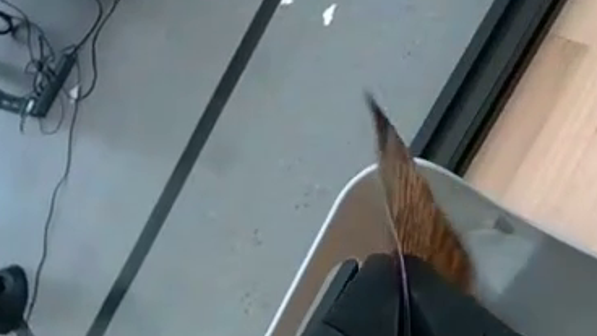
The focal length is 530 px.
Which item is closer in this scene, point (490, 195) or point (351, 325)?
point (351, 325)

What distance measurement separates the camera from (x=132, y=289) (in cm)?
164.9

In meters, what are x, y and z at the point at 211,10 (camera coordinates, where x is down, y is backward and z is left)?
(-0.499, -1.727, 0.271)

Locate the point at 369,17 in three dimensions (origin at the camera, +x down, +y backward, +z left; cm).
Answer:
(-38.1, -133.4, -18.1)

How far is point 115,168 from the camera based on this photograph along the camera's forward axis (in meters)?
1.85

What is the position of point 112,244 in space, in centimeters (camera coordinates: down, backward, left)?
(25.0, -176.3, 59.8)

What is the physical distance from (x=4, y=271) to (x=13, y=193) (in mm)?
340

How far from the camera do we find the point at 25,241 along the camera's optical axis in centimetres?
209.4

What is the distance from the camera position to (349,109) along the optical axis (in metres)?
1.30

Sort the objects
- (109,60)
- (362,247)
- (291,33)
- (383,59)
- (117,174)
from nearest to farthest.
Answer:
(362,247), (383,59), (291,33), (117,174), (109,60)

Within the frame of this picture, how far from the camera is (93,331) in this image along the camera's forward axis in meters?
1.72

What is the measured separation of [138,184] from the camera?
1.75 metres

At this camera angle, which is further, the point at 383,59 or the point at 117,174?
the point at 117,174

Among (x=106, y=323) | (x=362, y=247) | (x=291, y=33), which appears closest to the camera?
(x=362, y=247)

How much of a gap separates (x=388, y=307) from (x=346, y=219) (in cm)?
8.0

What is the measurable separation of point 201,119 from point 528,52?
1480 millimetres

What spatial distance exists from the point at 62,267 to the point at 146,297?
0.48m

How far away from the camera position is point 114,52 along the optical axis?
79.23 inches

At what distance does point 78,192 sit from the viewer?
194.9 cm

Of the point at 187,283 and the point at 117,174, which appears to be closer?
the point at 187,283

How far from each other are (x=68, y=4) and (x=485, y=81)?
2.40m

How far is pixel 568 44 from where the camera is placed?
0.20 meters

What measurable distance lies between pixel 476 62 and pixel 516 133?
3.4 cm
